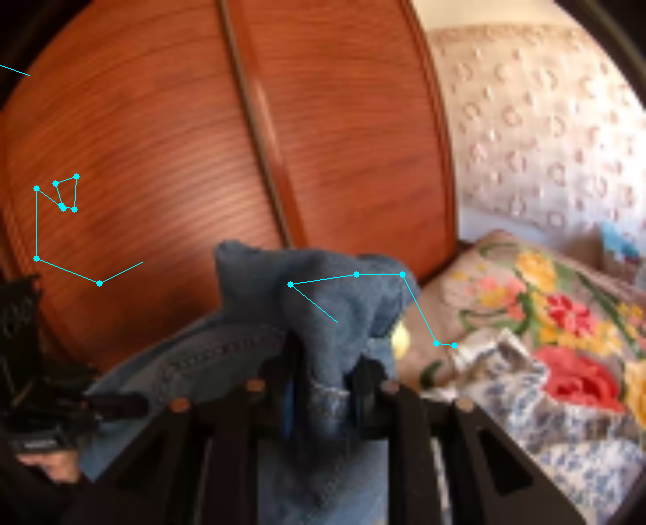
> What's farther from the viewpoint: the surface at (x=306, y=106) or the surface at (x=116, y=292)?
The surface at (x=306, y=106)
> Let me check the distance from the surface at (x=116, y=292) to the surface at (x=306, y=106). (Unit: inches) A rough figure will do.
About 22 in
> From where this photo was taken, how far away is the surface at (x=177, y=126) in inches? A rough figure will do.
About 14 in
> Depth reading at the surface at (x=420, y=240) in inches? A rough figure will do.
About 34 in
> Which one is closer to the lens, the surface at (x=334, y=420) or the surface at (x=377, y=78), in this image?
The surface at (x=334, y=420)
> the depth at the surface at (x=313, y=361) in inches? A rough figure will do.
About 3 in
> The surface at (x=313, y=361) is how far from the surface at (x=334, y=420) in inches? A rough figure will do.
About 1 in
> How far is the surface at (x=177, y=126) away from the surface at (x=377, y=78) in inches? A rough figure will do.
About 21 in
